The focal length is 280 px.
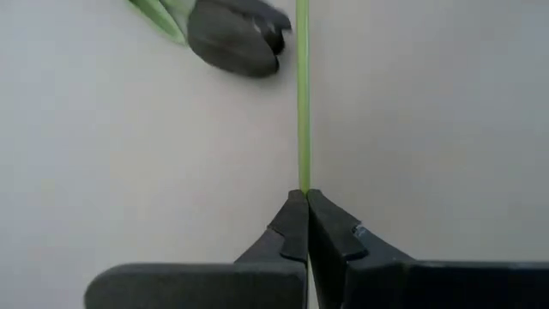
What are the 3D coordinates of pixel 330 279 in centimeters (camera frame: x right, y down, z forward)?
(1.3, 3.0, 6.9)

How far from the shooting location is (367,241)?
66mm

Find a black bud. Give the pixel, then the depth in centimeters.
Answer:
(236,36), 11.9 centimeters

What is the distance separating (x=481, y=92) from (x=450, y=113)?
17mm

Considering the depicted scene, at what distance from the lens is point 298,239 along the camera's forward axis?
68 mm

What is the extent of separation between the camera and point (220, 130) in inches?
5.82

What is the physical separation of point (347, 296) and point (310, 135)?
0.312ft

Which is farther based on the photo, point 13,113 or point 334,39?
point 13,113

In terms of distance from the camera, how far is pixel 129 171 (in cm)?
15.5

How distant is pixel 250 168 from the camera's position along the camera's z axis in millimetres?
148

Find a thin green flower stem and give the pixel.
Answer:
(302, 102)

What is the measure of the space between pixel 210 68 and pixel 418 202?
128mm

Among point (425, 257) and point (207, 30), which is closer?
point (207, 30)

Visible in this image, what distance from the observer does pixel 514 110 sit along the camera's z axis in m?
0.133

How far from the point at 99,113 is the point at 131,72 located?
3.0 centimetres

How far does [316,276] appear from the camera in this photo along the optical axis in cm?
8.4

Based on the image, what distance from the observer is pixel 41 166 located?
0.159 metres

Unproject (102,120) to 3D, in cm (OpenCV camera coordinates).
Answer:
(-9.7, -2.0, 15.4)
